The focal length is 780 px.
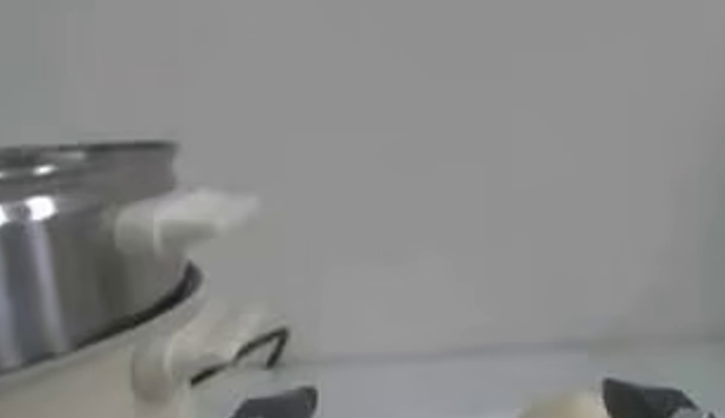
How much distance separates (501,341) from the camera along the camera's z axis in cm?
70.0

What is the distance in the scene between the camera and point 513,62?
67.9 centimetres

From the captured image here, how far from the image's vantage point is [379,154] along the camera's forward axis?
0.688 m

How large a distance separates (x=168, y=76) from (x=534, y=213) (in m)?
0.340

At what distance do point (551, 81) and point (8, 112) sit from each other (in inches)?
18.47

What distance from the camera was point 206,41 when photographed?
68.2cm

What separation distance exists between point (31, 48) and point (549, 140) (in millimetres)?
451

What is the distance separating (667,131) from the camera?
0.684 metres

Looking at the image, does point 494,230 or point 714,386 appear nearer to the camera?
point 714,386

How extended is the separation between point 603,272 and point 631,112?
0.484ft

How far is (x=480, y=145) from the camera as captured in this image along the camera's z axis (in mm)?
686

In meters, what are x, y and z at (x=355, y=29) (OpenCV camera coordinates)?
(-0.004, -0.153, 0.678)

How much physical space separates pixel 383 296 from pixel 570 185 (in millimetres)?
195

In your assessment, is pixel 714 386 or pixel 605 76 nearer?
pixel 714 386

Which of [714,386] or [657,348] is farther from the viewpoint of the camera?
[657,348]

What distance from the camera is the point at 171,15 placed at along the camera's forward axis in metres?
0.682

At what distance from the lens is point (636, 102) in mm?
682

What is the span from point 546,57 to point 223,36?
0.919 ft

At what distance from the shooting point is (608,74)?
68.0cm

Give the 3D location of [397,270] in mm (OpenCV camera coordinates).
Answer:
(33, 55, 695)

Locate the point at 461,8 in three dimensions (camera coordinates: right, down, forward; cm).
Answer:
(8.7, -17.3, 67.5)
